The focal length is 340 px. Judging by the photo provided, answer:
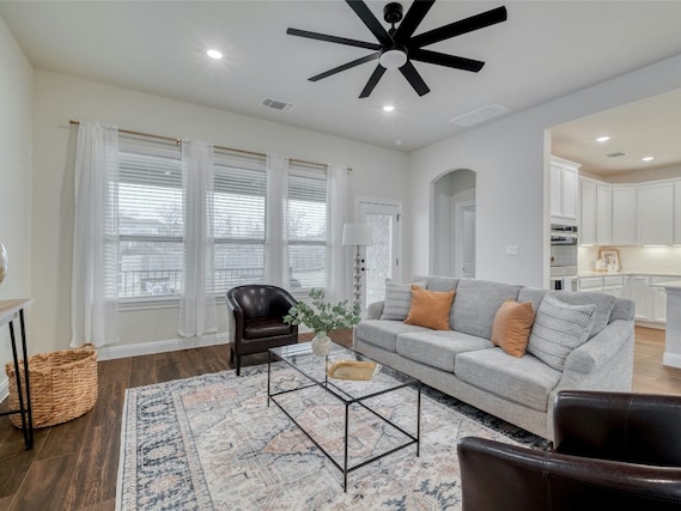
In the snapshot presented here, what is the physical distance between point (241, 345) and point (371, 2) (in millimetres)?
2996

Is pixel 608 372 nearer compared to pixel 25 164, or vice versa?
pixel 608 372

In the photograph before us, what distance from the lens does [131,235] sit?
3873 millimetres

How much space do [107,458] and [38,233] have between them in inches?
105

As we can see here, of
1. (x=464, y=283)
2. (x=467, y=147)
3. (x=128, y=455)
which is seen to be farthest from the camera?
(x=467, y=147)

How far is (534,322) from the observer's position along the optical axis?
8.06 feet

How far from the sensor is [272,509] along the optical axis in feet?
5.12

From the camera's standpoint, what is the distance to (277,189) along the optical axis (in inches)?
182

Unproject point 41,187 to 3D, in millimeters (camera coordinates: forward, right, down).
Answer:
(3539, -3009, -689)

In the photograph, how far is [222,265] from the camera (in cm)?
438

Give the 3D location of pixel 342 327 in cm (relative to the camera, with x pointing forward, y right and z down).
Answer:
(245, 2, 52)

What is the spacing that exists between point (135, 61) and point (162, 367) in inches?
118

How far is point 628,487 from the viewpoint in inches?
25.2

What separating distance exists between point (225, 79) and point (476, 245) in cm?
381

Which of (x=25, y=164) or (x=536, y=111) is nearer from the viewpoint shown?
(x=25, y=164)

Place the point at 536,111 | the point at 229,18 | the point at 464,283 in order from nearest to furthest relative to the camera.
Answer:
the point at 229,18
the point at 464,283
the point at 536,111

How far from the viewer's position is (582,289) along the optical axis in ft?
16.6

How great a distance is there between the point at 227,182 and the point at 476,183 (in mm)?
3444

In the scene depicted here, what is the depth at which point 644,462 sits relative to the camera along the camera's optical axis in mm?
1101

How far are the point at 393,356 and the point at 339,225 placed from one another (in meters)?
2.52

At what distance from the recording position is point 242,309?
350 centimetres

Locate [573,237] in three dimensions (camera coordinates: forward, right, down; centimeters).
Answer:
(470, 337, -26)
